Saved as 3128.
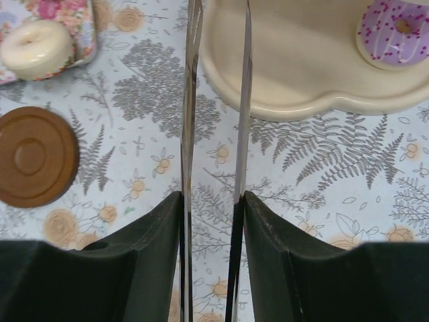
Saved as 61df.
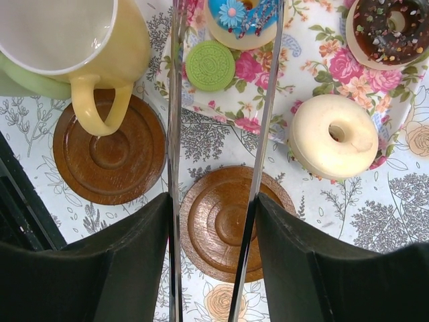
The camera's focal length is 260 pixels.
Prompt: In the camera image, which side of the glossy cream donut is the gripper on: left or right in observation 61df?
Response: left

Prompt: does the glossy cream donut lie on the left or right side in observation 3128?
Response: left

